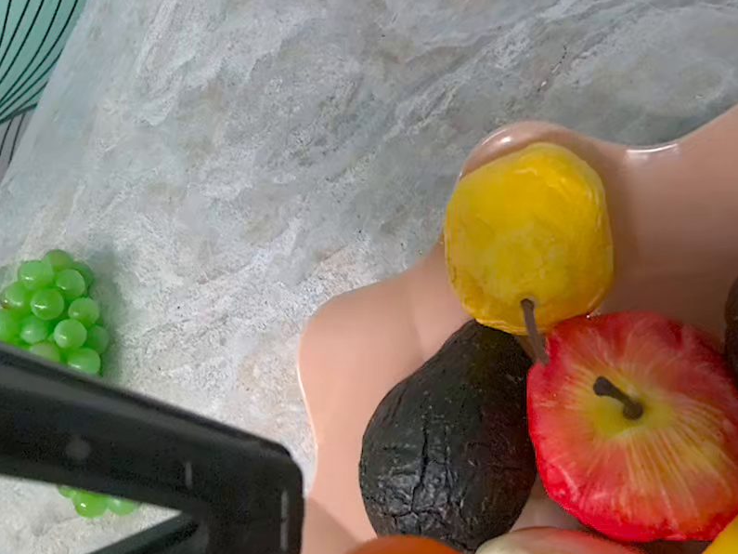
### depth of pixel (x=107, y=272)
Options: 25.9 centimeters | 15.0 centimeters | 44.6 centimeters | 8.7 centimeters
44.6 centimeters

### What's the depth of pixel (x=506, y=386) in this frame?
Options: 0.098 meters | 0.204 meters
0.204 meters

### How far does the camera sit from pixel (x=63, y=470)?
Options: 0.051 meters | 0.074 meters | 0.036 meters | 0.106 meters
0.074 meters

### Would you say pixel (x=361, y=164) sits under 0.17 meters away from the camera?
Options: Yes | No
No

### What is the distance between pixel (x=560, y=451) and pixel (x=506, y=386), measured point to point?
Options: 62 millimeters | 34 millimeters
34 millimeters

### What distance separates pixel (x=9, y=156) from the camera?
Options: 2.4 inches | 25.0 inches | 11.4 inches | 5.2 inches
25.0 inches

